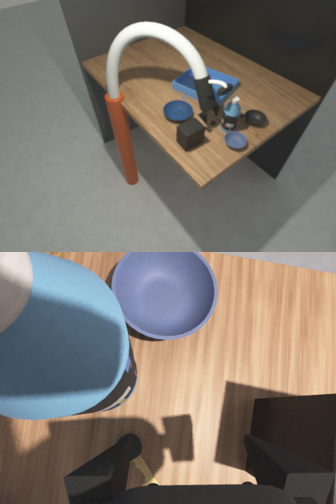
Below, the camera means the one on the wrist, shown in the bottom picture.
I'm trying to aim at the key located at (139, 458) — tell me the sideways and up/down shift. -> 3.6 cm to the left, 4.6 cm down
How far to the side of the end effector does the bowl located at (165, 292) lie? -> 1.5 cm to the left
How far forward along the tool axis does the bowl located at (165, 292) sit relative to the gripper's fingertips? -> roughly 10.6 cm
what's the forward distance to the key located at (139, 458) from the fingertips along the gripper's pointing direction -> roughly 3.5 cm
